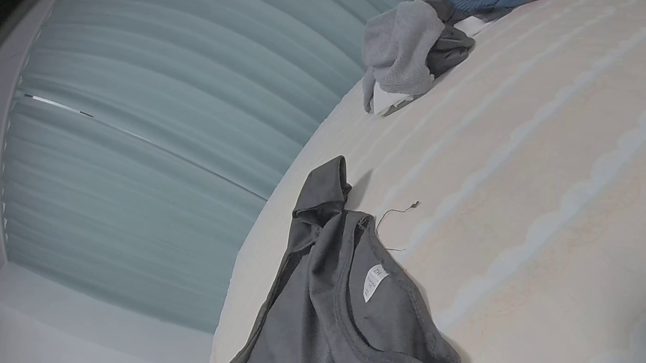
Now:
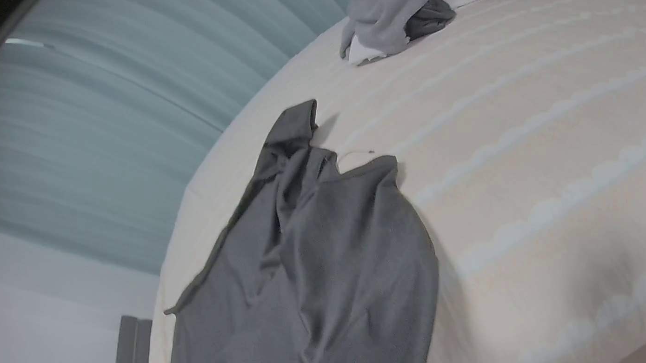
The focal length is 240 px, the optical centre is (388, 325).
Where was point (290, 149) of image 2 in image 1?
[324, 216]
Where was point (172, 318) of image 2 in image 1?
out of view
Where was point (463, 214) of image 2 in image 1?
[571, 296]
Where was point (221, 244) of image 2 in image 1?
[262, 321]
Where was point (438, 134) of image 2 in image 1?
[502, 175]
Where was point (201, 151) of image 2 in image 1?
[249, 220]
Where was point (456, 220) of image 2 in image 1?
[560, 307]
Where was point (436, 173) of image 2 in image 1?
[514, 232]
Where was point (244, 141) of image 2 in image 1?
[283, 210]
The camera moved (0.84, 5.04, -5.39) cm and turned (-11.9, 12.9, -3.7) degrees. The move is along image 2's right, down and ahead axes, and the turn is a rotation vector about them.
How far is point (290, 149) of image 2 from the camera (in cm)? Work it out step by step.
Match in image 1: (324, 216)
Lens distortion: too large to triangulate
Estimated depth ~ 27.8 cm
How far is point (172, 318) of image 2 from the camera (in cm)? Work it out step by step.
Match in image 1: out of view, so can't triangulate
Estimated depth ~ 51.6 cm
